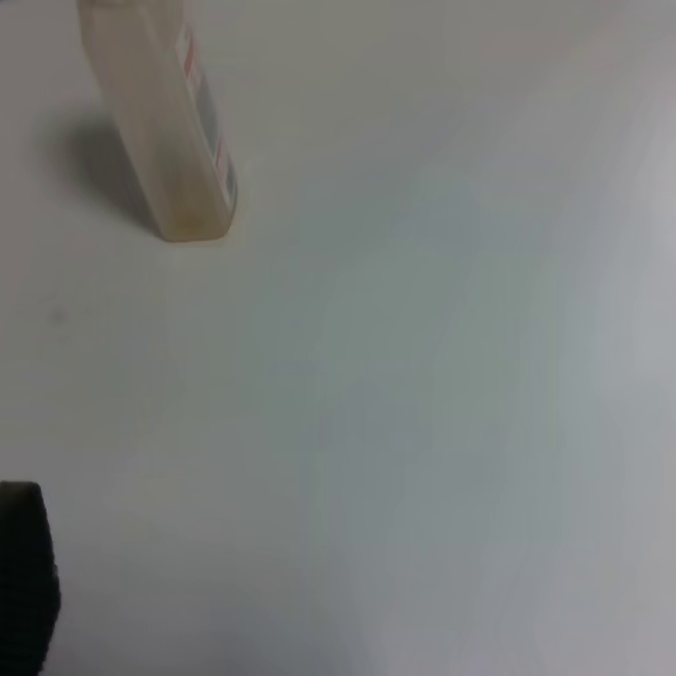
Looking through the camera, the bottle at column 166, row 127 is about 0.441 metres away.
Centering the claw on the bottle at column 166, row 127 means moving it 0.117 metres left and 0.009 metres up.
